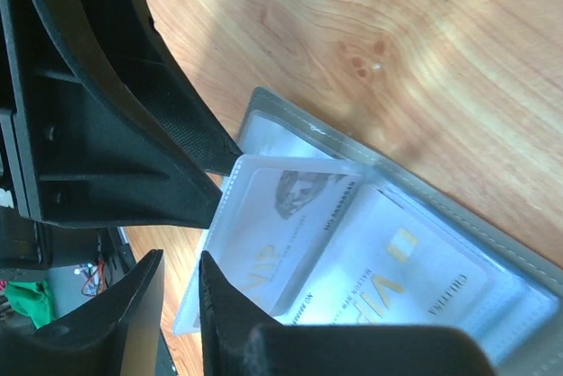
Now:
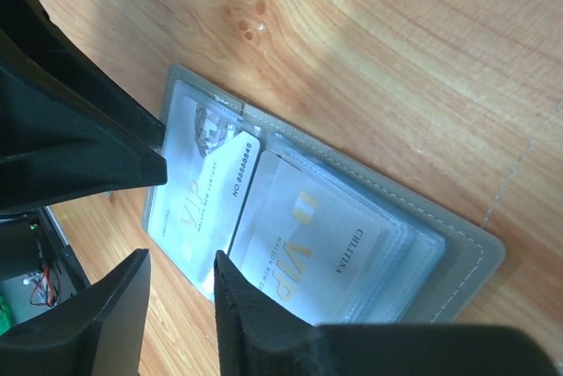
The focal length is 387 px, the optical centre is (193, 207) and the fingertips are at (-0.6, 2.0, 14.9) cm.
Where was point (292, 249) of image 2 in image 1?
[381, 283]
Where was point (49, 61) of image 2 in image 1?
[144, 71]
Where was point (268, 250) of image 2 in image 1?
[352, 280]
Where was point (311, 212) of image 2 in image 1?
[408, 250]
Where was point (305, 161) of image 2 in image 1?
[409, 200]
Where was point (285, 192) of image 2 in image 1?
[381, 226]
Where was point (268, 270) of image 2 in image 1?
[350, 299]
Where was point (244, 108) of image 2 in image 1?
[344, 140]
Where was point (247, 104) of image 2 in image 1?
[347, 137]
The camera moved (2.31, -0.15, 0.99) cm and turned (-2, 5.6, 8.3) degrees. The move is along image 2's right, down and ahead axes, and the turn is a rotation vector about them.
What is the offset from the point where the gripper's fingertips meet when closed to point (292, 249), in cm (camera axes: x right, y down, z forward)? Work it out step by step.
In image 1: (381, 283)
Lens distortion: small
Corrected for the turn = (381, 283) rotated by (2, -5.6, -8.3) degrees = (343, 242)
Shift in x = 343 - 292 = 51 px
Pixels from centre = 343 - 193 = 150 px
Depth = (focal length * move right - pixels from centre * move ahead) / shift = (387 * 2.31 - 150 * 0.99) / 51 = (893.97 - 148.5) / 51 = 745.47 / 51 = 14.6 cm
Right of the camera = (x - centre x) * depth / focal length = (292 - 193) * 14.6 / 387 = 3.7 cm
Down from the camera = (y - centre y) * depth / focal length = (249 - 207) * 14.6 / 387 = 1.6 cm
Offset = (right, down, depth) - fingertips = (3.7, 1.6, 14.6) - (-0.6, 2.0, 14.9) = (4.3, -0.4, -0.3) cm
Would the fingertips close on that exact spot? maybe
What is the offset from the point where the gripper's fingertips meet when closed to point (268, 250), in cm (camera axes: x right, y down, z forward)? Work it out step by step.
In image 1: (352, 280)
Lens distortion: small
Corrected for the turn = (352, 280) rotated by (2, -5.6, -8.3) degrees = (316, 244)
Shift in x = 316 - 268 = 48 px
Pixels from centre = 316 - 193 = 123 px
Depth = (focal length * move right - pixels from centre * move ahead) / shift = (387 * 2.31 - 123 * 0.99) / 48 = (893.97 - 121.77) / 48 = 772.2 / 48 = 16.1 cm
Right of the camera = (x - centre x) * depth / focal length = (268 - 193) * 16.1 / 387 = 3.1 cm
Down from the camera = (y - centre y) * depth / focal length = (250 - 207) * 16.1 / 387 = 1.8 cm
Offset = (right, down, depth) - fingertips = (3.1, 1.8, 16.1) - (-0.6, 2.0, 14.9) = (3.7, -0.2, 1.2) cm
Would the fingertips close on that exact spot? maybe
